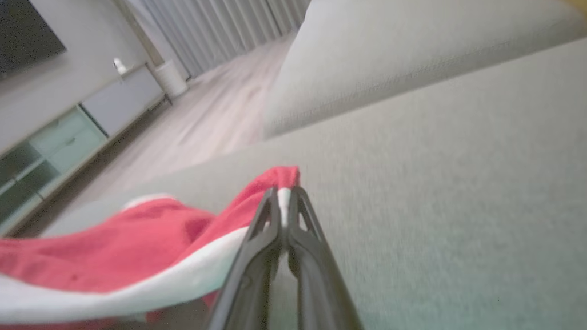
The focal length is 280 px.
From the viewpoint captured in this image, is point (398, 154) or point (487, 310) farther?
point (398, 154)

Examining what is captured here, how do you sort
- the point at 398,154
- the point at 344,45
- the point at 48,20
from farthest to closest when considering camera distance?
the point at 48,20
the point at 344,45
the point at 398,154

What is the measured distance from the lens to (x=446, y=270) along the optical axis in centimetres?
14.0

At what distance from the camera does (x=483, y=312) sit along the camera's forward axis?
0.121 meters

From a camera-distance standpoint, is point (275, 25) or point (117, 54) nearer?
point (117, 54)

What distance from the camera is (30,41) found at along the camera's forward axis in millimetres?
1996

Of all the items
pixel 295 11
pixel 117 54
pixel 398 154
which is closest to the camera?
pixel 398 154

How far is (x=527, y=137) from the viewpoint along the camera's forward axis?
18.8 cm

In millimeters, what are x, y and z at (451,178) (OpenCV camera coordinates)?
(102, 9, 184)

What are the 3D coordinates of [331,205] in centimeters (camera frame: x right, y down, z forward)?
(2.8, 3.0, 20.8)

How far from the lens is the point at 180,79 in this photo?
3.202 metres

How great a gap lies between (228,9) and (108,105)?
194.3 cm

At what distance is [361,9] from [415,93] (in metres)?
0.618

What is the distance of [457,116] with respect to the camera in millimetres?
239

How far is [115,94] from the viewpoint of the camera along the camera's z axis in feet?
7.570

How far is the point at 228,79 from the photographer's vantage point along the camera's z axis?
2763 millimetres

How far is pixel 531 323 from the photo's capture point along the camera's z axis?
111mm

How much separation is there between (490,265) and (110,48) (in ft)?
11.252

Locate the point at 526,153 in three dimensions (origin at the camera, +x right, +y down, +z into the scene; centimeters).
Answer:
(14.5, -0.7, 17.8)

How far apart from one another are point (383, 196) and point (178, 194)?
25.4 cm

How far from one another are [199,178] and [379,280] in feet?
0.886

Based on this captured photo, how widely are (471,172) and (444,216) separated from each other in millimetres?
40

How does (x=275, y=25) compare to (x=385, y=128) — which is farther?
(x=275, y=25)
